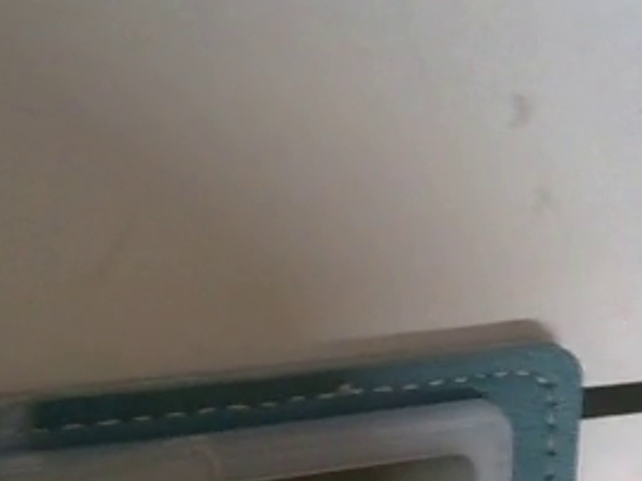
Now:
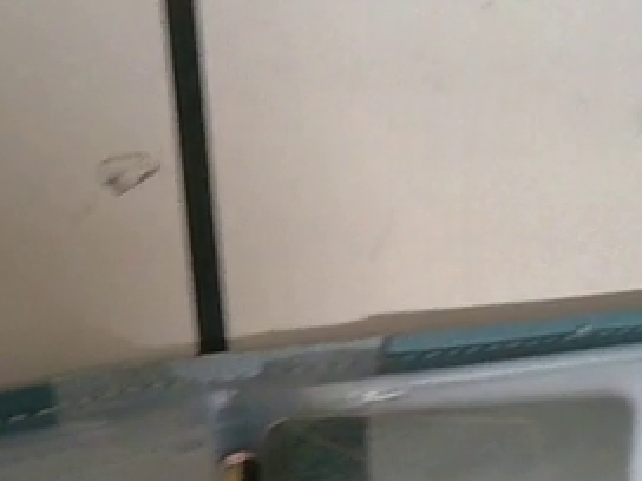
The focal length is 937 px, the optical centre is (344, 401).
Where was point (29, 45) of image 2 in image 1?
out of view
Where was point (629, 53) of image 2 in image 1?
[502, 10]
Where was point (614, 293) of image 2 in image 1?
[459, 340]
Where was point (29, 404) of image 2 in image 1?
out of view
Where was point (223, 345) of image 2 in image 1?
out of view
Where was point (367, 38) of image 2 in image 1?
out of view
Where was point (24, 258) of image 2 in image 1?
out of view
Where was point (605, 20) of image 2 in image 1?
out of view
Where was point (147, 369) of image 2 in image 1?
out of view
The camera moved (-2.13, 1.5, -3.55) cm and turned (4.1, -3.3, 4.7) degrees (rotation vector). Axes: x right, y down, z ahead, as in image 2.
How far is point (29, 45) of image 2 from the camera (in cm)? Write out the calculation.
Same point in image 1: out of view, so can't triangulate
Estimated depth ≈ 10.2 cm
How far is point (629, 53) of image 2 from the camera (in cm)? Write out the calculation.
Same point in image 1: (502, 10)
Lens distortion: small
With the camera's turn undone = (502, 10) rotated by (-4.1, 3.3, -4.7) degrees = (523, 69)
Parallax in x = 523 - 629 = -106 px
Pixels from centre = 523 - 344 = 179 px
Depth = (focal length · move right - pixels from centre · move ahead) / parallax = (937 · (-2.13) - 179 · (-3.55)) / (-106) = (-1995.81 - (-635.45)) / (-106) = -1360.36 / (-106) = 12.8 cm
